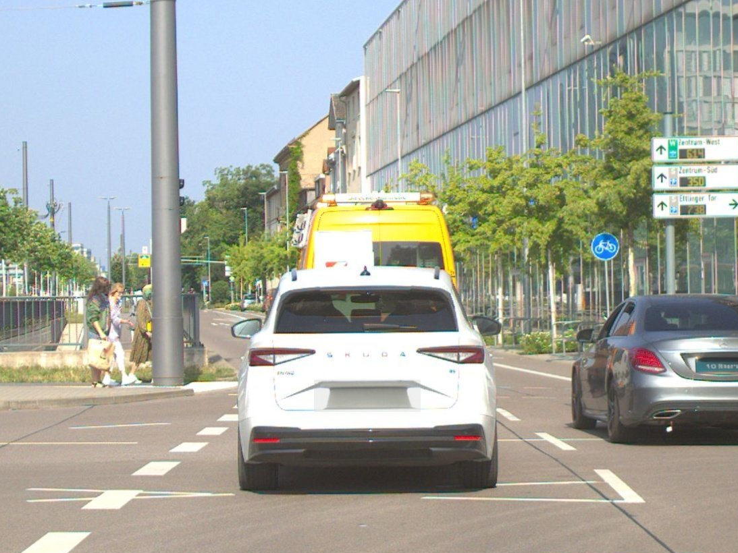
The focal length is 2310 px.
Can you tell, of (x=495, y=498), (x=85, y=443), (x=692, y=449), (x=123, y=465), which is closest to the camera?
(x=495, y=498)

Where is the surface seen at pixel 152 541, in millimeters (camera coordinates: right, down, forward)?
(-1254, 1520, 13329)

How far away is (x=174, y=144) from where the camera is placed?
116 ft

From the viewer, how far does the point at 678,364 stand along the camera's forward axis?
20.6 m

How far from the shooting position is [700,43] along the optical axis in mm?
62863

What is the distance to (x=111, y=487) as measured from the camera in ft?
54.7

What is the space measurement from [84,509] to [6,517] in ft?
2.32

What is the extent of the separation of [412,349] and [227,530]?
2145mm

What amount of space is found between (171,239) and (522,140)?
38.5 m

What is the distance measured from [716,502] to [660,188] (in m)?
36.0

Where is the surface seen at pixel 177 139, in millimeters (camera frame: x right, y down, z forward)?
(-2931, -2070, 35295)

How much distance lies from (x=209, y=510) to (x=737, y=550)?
3793mm

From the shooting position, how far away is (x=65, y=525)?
14.1 m

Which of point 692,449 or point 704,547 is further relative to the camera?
point 692,449

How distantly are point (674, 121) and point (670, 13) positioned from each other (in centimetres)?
1529

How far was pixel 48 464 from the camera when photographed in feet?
62.5

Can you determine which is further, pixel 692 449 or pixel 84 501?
pixel 692 449

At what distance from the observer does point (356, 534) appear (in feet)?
44.4

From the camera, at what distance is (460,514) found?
573 inches

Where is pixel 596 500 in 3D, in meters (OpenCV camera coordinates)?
(1.52, 1.49, 15.48)

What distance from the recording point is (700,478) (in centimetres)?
1724

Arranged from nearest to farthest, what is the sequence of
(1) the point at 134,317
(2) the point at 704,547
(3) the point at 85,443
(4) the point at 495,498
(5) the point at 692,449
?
(2) the point at 704,547 < (4) the point at 495,498 < (5) the point at 692,449 < (3) the point at 85,443 < (1) the point at 134,317

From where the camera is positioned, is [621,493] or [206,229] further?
[206,229]
